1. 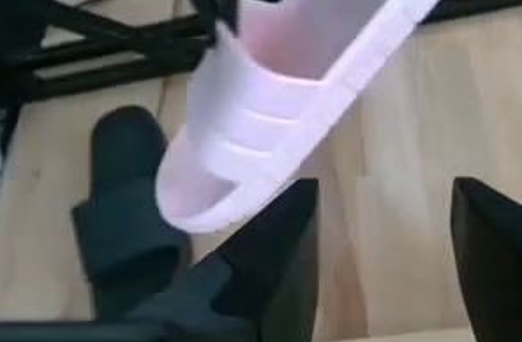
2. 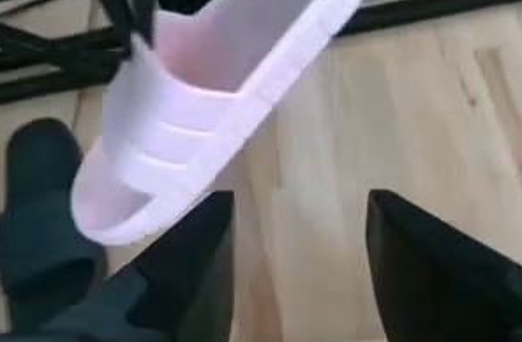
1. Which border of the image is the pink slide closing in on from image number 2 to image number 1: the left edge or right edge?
Right edge.
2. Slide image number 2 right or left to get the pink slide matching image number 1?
Right.
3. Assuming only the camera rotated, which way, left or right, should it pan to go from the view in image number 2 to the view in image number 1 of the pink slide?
Left.
